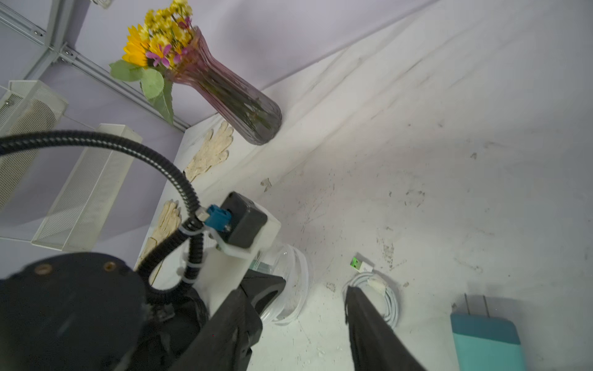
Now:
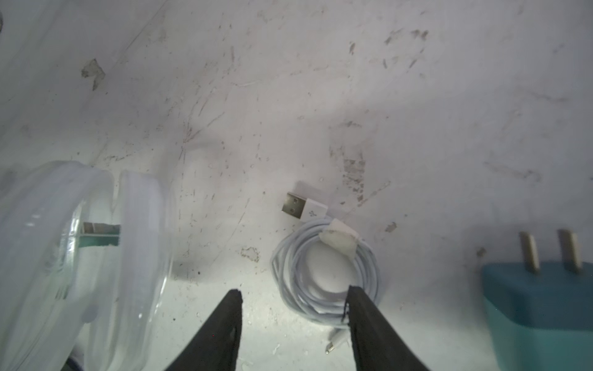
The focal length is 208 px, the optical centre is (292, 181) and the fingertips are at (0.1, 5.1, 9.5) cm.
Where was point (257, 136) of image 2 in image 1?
[341, 226]
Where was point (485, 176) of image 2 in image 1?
[455, 265]
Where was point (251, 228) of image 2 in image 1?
[333, 272]
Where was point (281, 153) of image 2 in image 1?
[352, 237]
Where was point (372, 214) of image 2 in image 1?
[396, 275]
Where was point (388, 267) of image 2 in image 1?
[403, 306]
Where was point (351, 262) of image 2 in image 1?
[383, 298]
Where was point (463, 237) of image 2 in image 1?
[443, 296]
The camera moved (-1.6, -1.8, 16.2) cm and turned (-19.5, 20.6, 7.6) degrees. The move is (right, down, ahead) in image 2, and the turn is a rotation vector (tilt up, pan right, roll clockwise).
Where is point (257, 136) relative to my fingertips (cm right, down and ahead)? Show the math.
Same point in image 1: (341, 226)
Lens distortion: small, but non-square pixels can throw off triangulation
Depth ≈ 14.4 cm
Right of the camera ≈ -2.4 cm
Down from the camera ≈ -2.9 cm
From the fingertips = (right, down, depth) − fingertips = (-2.4, -2.9, 14.4) − (0.1, 5.1, 9.5) = (-2.5, -8.0, 4.9) cm
Between the fingers? no
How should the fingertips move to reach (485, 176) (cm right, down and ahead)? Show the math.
Same point in image 1: (455, 265)
Lens distortion: small
Without the rotation = (455, 265) rotated by (19.5, -20.6, -7.6) degrees = (355, 169)
Shift in x = 355 − 485 = -130 px
Pixels from centre = 355 − 292 = 63 px
Depth = (focal length × move right − pixels from centre × move ahead) / shift = (208 × (-1.6) − 63 × 16.2) / (-130) = (-332.8 − 1020.6) / (-130) = -1353.4 / (-130) = 10.4 cm
Right of the camera = (x − centre x) × depth / focal length = (485 − 292) × 10.4 / 208 = 9.7 cm
Down from the camera = (y − centre y) × depth / focal length = (176 − 181) × 10.4 / 208 = -0.2 cm
From the fingertips = (right, down, depth) − fingertips = (9.7, -0.2, 10.4) − (0.1, 5.1, 9.5) = (9.6, -5.3, 0.9) cm
Between the fingers? no
